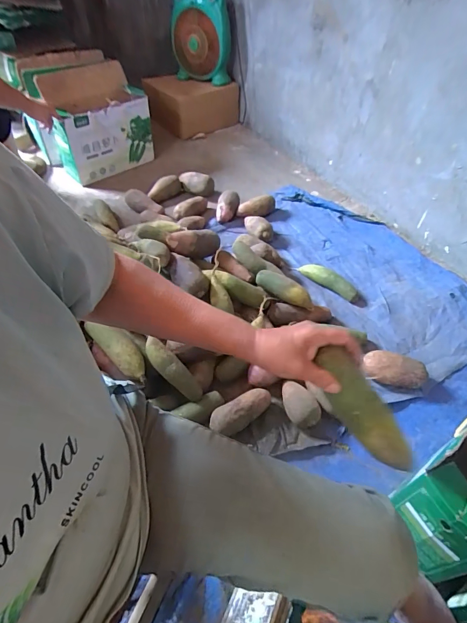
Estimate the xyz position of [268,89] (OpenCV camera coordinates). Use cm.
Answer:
(14.2, -89.5, 149.8)

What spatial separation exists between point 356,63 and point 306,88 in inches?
9.04

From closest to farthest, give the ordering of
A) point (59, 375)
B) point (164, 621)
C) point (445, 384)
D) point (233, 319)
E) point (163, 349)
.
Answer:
1. point (59, 375)
2. point (233, 319)
3. point (164, 621)
4. point (163, 349)
5. point (445, 384)

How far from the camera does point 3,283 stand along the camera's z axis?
0.678 feet

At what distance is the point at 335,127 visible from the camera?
1391 mm

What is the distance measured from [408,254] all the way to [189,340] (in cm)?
107.2

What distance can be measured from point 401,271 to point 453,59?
0.582 metres

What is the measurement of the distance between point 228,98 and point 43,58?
0.722 metres

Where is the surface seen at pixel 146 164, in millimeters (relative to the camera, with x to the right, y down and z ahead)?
(-339, -571, 1452)

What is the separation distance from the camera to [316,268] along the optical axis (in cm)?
115.7

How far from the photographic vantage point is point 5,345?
21.3 centimetres

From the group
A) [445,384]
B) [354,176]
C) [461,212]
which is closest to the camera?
[445,384]

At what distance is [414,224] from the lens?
4.229 feet

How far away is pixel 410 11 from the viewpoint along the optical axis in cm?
104.5

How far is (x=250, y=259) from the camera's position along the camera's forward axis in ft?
3.453

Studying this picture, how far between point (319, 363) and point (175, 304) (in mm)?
183

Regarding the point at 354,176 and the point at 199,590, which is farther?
the point at 354,176

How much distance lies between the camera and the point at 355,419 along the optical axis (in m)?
0.457

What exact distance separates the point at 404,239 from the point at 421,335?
42.5cm

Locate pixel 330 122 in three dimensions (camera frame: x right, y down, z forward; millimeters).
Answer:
(363, -707, 1394)

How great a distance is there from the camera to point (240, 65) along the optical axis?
1476mm

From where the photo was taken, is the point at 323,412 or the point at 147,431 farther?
the point at 323,412

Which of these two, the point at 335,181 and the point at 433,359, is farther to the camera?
the point at 335,181
